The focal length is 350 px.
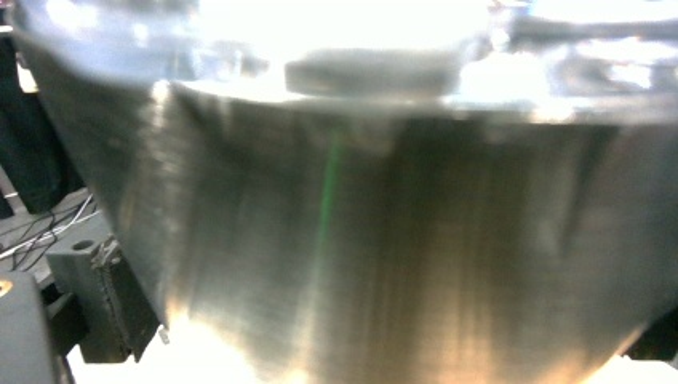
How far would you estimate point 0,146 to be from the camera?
1.506 m

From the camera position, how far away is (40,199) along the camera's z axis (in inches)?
66.19

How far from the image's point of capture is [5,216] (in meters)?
1.658

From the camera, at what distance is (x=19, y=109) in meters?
1.519

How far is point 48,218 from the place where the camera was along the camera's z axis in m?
1.672

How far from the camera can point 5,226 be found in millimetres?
1610

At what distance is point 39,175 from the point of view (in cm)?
164.7

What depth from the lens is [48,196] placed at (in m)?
1.707
